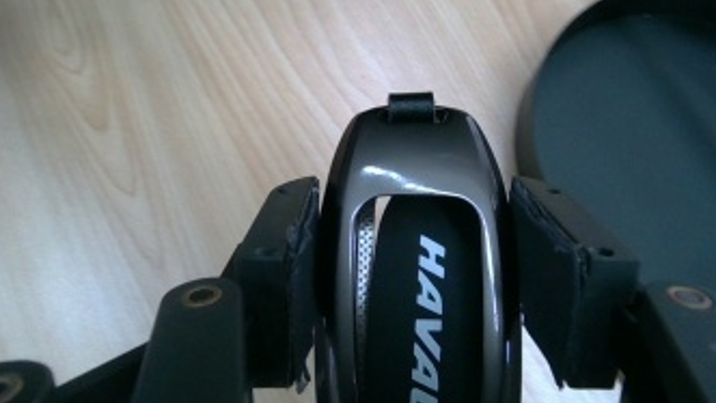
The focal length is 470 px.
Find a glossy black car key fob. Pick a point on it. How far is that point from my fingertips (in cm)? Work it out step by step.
Where the fingertips would meet: pixel (411, 214), depth ≈ 11.2 cm
Glossy black car key fob: pixel (415, 274), depth ≈ 8.4 cm
Forward = object depth - fingertip depth = 8.4 - 11.2 = -2.8 cm
Right of the fingertips ≈ -0.2 cm
Down from the fingertips ≈ 0.9 cm
Total distance = √(forward² + right² + down²) = √((-2.8)² + (-0.2)² + 0.9²) = 2.9 cm
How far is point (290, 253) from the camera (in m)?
0.073
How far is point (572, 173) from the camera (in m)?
0.227
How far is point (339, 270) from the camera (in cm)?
8.4
